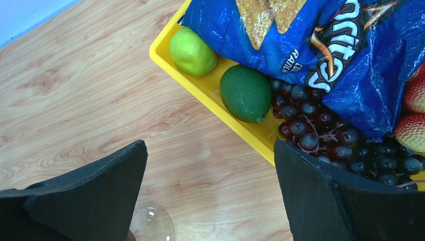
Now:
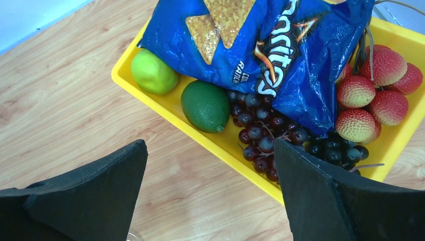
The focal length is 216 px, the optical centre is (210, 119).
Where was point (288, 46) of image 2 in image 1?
[354, 35]
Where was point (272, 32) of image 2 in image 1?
[335, 17]
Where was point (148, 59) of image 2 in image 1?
[189, 38]
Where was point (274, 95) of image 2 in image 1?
[327, 90]
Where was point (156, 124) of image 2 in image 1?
[190, 106]
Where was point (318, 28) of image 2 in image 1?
[395, 14]
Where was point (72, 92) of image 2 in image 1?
[108, 65]
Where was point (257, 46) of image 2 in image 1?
[315, 32]
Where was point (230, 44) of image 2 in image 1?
[285, 29]
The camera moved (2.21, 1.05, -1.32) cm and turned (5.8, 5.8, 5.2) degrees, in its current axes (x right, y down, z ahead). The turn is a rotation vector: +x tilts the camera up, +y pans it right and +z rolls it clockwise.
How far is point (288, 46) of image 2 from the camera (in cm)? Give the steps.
Same point in image 1: (354, 35)
Lens distortion: small
With the camera's turn undone = (354, 35) rotated by (-5.8, -5.8, -5.2) degrees = (314, 53)
Disparity in x = 314 - 288 = 26 px
Pixels from centre = 314 - 210 = 104 px
Depth = (focal length · move right - pixels from centre · move ahead) / disparity = (216 · 2.21 - 104 · (-1.32)) / 26 = (477.36 - (-137.28)) / 26 = 614.64 / 26 = 23.6 cm
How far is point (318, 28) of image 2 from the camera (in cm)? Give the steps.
Same point in image 1: (395, 14)
Lens distortion: small
With the camera's turn undone = (395, 14) rotated by (-5.8, -5.8, -5.2) degrees = (345, 33)
Disparity in x = 345 - 318 = 27 px
Pixels from centre = 345 - 210 = 135 px
Depth = (focal length · move right - pixels from centre · move ahead) / disparity = (216 · 2.21 - 135 · (-1.32)) / 27 = (477.36 - (-178.2)) / 27 = 655.56 / 27 = 24.3 cm
